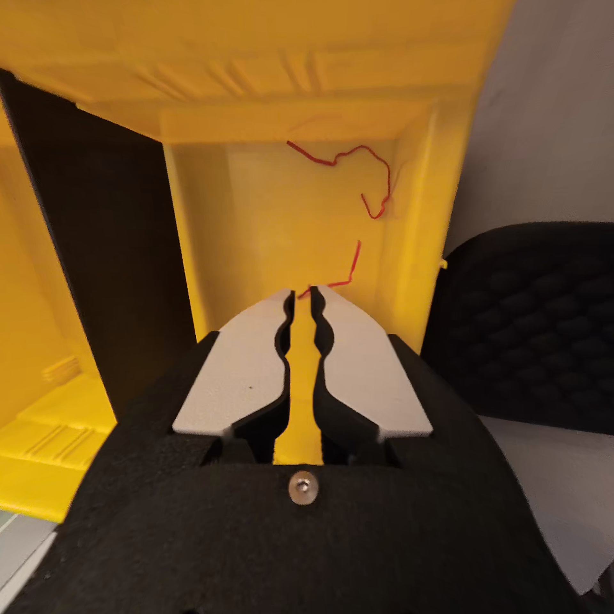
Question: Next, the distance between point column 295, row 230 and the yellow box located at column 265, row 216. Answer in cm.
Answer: Close to 2.0cm.

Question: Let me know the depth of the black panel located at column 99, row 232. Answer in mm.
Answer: 112mm, roughly.

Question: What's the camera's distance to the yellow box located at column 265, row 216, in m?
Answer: I'd say 0.159m.

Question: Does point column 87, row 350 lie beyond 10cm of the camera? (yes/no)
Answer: Yes

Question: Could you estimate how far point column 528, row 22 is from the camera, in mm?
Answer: Around 111mm.

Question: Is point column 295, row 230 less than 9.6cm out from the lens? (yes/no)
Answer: No

